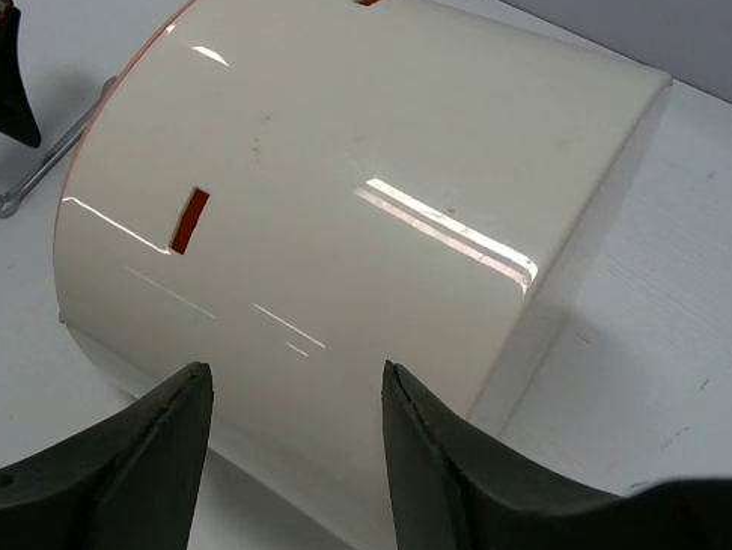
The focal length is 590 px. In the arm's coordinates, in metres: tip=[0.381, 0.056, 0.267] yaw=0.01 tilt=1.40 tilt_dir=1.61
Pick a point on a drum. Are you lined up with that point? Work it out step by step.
Drum: pixel (353, 198)
Where the gripper would land if lowered straight down: (324, 427)
Error right in the picture ≈ 0.016 m
Error up in the picture ≈ 0.059 m
Picture right, in the arm's axes = (cos(yaw), sin(yaw)) = (cos(0.01), sin(0.01)) = (1.000, 0.010)
Picture up, in the arm's axes = (-sin(yaw), cos(yaw)) = (-0.010, 1.000)
Move = error right * picture right + error up * picture up = 0.016 * (1.000, 0.010) + 0.059 * (-0.010, 1.000) = (0.015, 0.059) m
New position = tip + move = (0.381, 0.056) + (0.015, 0.059) = (0.396, 0.115) m
Length of the move = sqrt(0.015^2 + 0.059^2) = 0.061 m
Lined up (within 0.02 m)? 0.061 >= 0.02, so no
